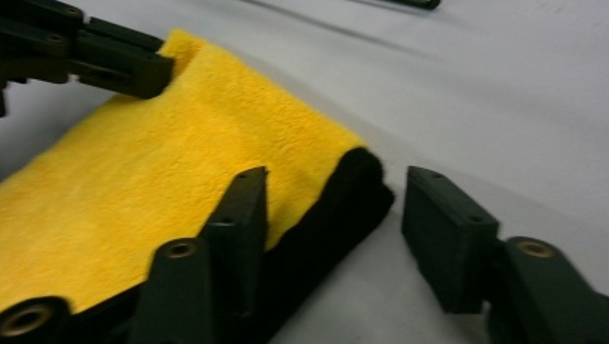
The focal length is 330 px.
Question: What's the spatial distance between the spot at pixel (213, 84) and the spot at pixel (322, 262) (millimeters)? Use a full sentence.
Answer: From the spot at pixel (213, 84) to the spot at pixel (322, 262) it is 102 millimetres.

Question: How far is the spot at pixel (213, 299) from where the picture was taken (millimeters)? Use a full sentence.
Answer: Looking through the camera, the spot at pixel (213, 299) is about 55 millimetres away.

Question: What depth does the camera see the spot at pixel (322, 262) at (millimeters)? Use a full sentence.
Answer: Measured from the camera, the spot at pixel (322, 262) is 101 millimetres away.

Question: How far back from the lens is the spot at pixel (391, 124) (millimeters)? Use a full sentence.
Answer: Relative to the camera, the spot at pixel (391, 124) sits at a depth of 129 millimetres.

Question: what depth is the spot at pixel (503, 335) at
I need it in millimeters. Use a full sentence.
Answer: Relative to the camera, the spot at pixel (503, 335) sits at a depth of 64 millimetres.

